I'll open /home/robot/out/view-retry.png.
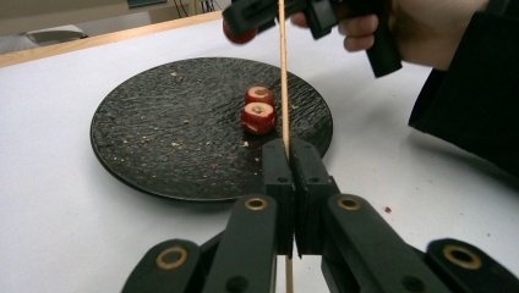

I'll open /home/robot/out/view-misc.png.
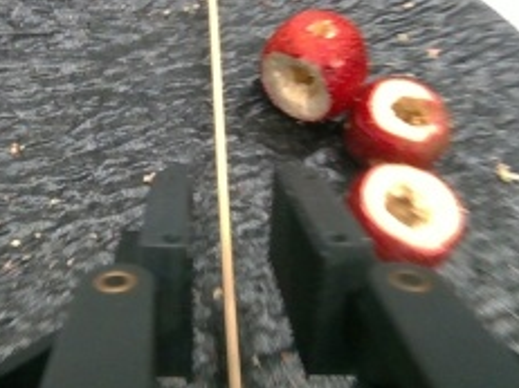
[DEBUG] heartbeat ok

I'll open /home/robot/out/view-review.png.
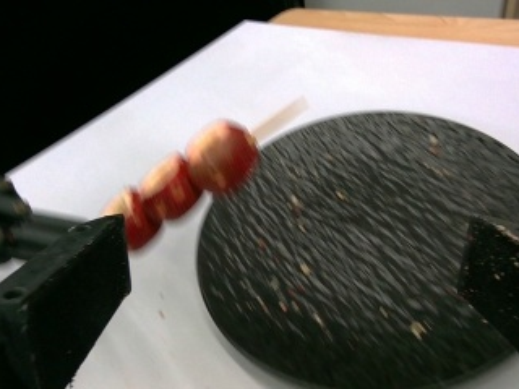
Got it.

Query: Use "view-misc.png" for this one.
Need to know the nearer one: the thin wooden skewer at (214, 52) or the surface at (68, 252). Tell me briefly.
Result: The surface at (68, 252).
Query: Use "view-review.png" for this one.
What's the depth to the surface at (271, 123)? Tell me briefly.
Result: Looks like 35.4 cm.
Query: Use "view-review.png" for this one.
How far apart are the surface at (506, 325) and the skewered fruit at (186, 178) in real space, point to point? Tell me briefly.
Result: It's about 11.7 cm.
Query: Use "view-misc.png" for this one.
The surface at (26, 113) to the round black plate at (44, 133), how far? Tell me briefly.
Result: 0.8 cm
